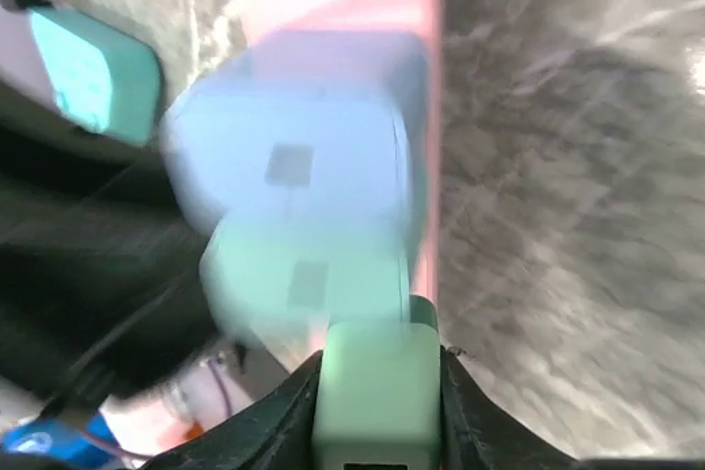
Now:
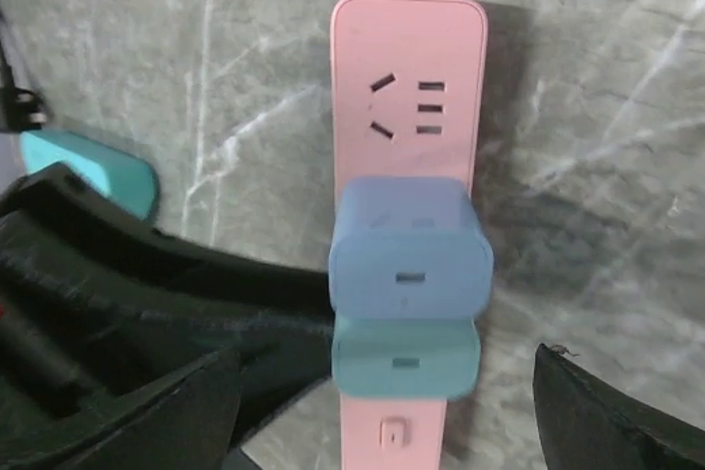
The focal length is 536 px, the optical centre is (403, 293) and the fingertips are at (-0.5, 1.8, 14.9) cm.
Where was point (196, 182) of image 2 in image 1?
[195, 70]
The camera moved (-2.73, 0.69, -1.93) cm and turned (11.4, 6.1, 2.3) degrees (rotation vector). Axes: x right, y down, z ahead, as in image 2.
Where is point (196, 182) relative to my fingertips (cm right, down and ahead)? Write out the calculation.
In image 1: (195, 70)
Lens distortion: small
With the camera's turn undone = (195, 70) rotated by (-11.4, -6.1, -2.3) degrees = (134, 189)
Disparity in x = 134 - 196 = -62 px
Pixels from centre = 134 - 403 = -269 px
Depth = (focal length * move right - pixels from centre * move ahead) / disparity = (536 * (-2.73) - (-269) * (-1.93)) / (-62) = (-1463.28 - 519.17) / (-62) = -1982.45 / (-62) = 32.0 cm
Right of the camera = (x - centre x) * depth / focal length = (196 - 403) * 32.0 / 536 = -12.4 cm
Down from the camera = (y - centre y) * depth / focal length = (182 - 293) * 32.0 / 536 = -6.6 cm
From the fingertips = (right, down, depth) - fingertips = (-12.4, -6.6, 32.0) - (-0.5, 1.8, 14.9) = (-11.9, -8.4, 17.1) cm
Between the fingers? no
